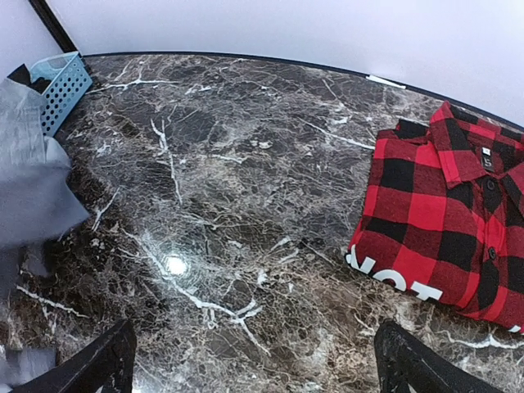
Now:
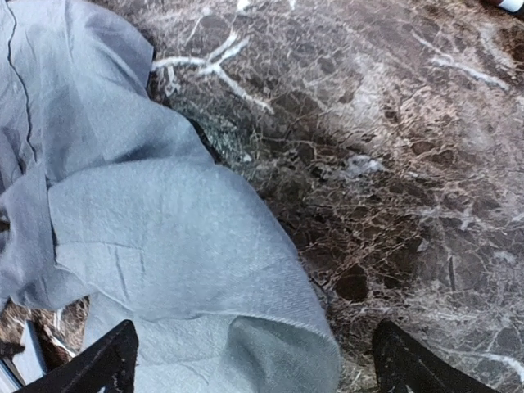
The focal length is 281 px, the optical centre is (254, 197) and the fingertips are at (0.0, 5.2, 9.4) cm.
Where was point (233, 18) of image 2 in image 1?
[254, 289]
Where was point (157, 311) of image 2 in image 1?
out of view
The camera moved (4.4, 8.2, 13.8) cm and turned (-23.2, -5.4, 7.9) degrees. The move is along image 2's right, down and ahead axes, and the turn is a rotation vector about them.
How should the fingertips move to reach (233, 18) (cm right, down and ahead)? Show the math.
Match in image 1: (254, 289)
Lens distortion: too large to triangulate
Estimated depth ≈ 14.4 cm
Right of the camera ≈ -1.2 cm
Down from the camera ≈ -10.7 cm
From the fingertips = (right, down, depth) - fingertips = (-1.2, -10.7, 14.4) - (0.0, 5.2, 9.4) = (-1.2, -15.9, 5.0) cm
Between the fingers? no
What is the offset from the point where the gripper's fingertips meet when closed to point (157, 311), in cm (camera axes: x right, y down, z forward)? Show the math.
Match in image 1: out of view, so can't triangulate
Estimated depth ≈ 13.4 cm
Right of the camera ≈ -5.1 cm
Down from the camera ≈ 6.0 cm
From the fingertips = (right, down, depth) - fingertips = (-5.1, 6.0, 13.4) - (0.0, 5.2, 9.4) = (-5.1, 0.8, 4.0) cm
Between the fingers? no
